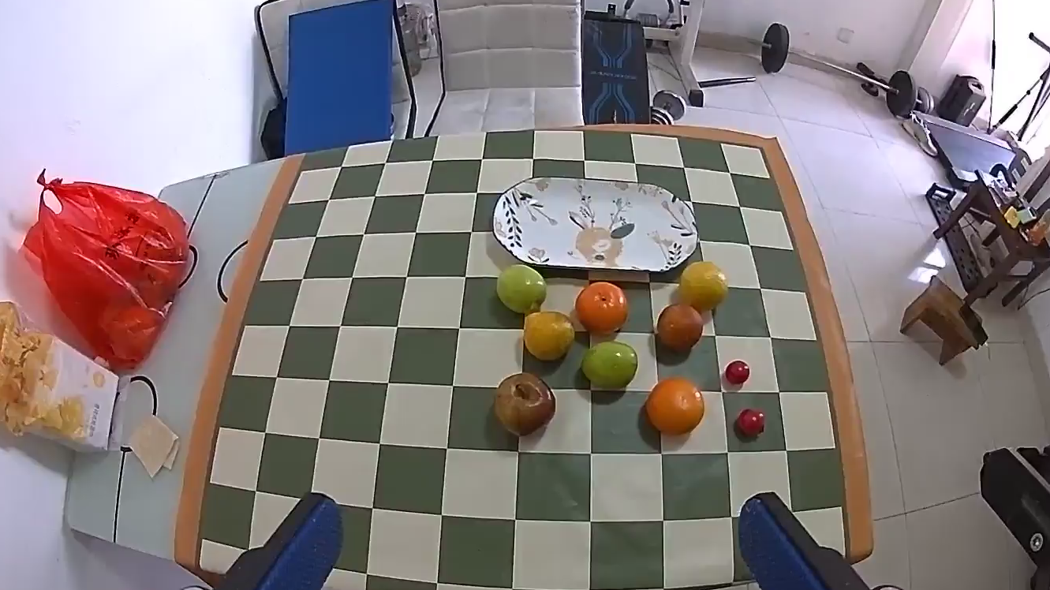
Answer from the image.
Length of the oval deer-print plate at (554, 222)? I make the oval deer-print plate at (554, 222) about 0.277 meters.
what is distance of the green apple at (519, 286) to the camera I'd say 0.561 meters.
distance from camera to the oval deer-print plate at (554, 222)? The camera is 0.647 meters from the oval deer-print plate at (554, 222).
